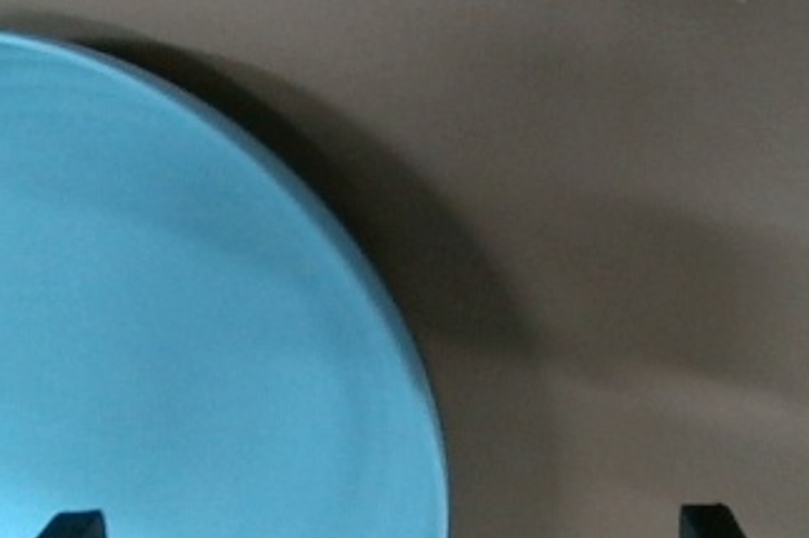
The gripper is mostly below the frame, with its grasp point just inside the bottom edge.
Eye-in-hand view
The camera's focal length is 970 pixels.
estimated depth of the blue plate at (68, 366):
10 in.
lateral correction for the blue plate:
Left by 4 in.
